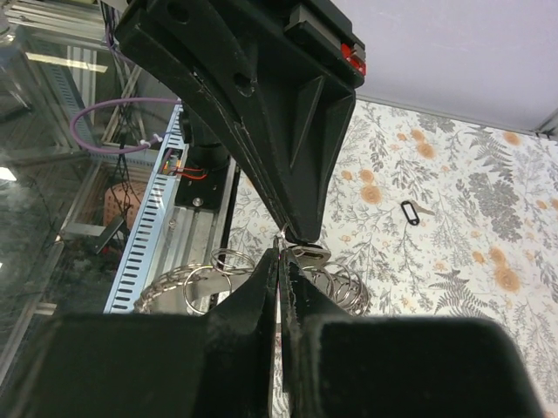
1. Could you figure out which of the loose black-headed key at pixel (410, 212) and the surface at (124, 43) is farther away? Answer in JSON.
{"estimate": "loose black-headed key at pixel (410, 212)"}
